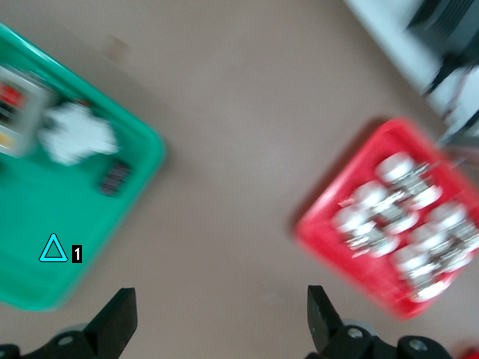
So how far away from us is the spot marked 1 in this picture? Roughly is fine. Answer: around 17 inches
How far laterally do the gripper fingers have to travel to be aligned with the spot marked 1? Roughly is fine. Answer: left by 11 inches
